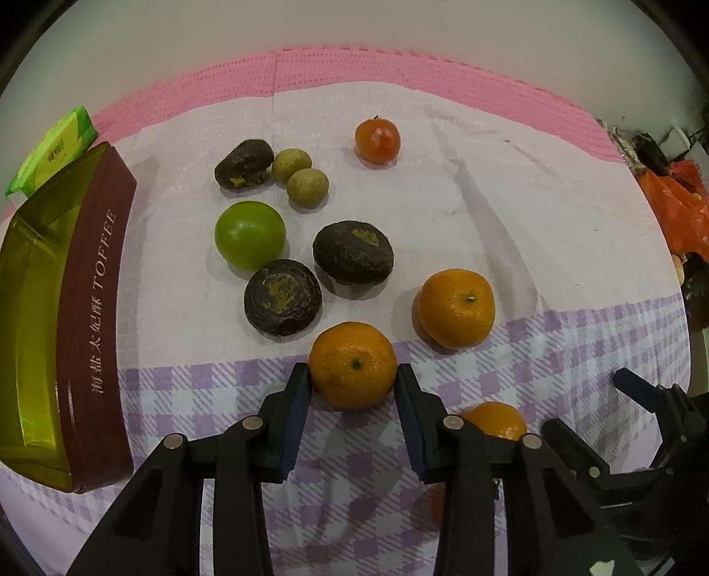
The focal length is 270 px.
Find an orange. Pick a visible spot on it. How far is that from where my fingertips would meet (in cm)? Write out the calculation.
Where the fingertips would meet: at (352, 372), depth ≈ 13.1 cm
Orange: at (353, 359), depth ≈ 10.6 cm
Ahead = object depth - fingertip depth = 10.6 - 13.1 = -2.5 cm
Right of the fingertips ≈ 0.1 cm
Down from the fingertips ≈ -1.2 cm
Total distance = √(ahead² + right² + down²) = √((-2.5)² + 0.1² + (-1.2)²) = 2.8 cm
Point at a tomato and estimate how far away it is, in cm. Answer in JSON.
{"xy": [377, 138], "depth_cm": 15.8}
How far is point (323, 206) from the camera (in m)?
0.162
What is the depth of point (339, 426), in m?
0.121
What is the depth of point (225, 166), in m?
0.139
